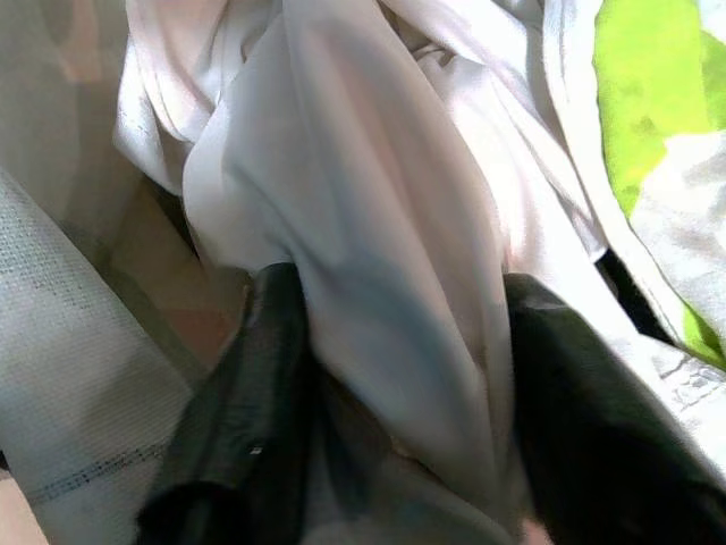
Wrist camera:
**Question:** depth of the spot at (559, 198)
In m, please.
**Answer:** 0.103 m

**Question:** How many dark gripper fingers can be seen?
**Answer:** Two

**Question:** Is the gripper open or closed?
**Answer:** The gripper is open, with its fingers apart and pale cloth between them.

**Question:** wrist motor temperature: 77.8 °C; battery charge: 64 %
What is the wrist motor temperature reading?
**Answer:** The wrist motor temperature is 77.8 °C.

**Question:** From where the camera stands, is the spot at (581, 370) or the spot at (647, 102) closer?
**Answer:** the spot at (581, 370)

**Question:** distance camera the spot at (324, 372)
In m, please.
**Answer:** 0.074 m

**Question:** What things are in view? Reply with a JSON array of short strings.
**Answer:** ["pale, smooth fabric", "two black gripper fingers", "white material with lime-green patches", "grey woven material with a dark line"]

